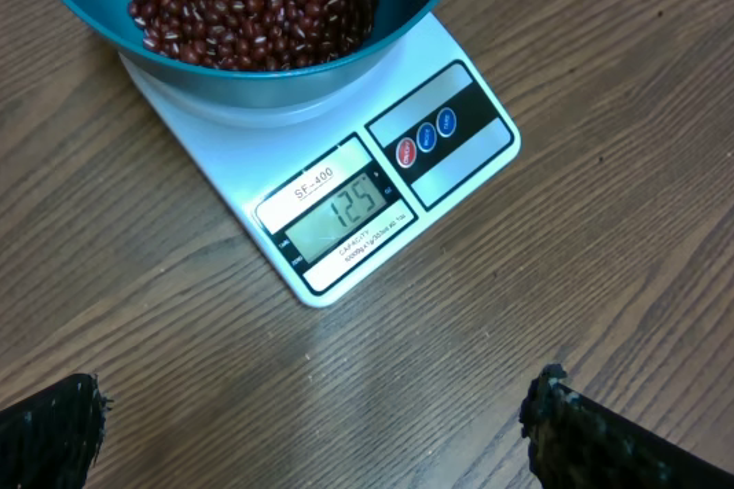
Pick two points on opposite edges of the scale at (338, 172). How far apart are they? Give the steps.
Real size: about 15.1 cm
Edge pixels: (217, 190), (439, 23)
Size in the image = sqrt((439 - 217)^2 + (190 - 23)^2) = 278 px
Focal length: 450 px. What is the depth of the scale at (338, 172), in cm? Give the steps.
Depth = focal length * real size / size in the image = 450 * 15.1 / 278 = 24.4 cm
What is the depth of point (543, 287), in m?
0.249
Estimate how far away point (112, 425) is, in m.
0.216
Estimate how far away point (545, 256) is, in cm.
25.2
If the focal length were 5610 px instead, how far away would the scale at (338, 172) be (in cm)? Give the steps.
Depth = focal length * real size / size in the image = 5610 * 15.1 / 278 = 304.7 cm
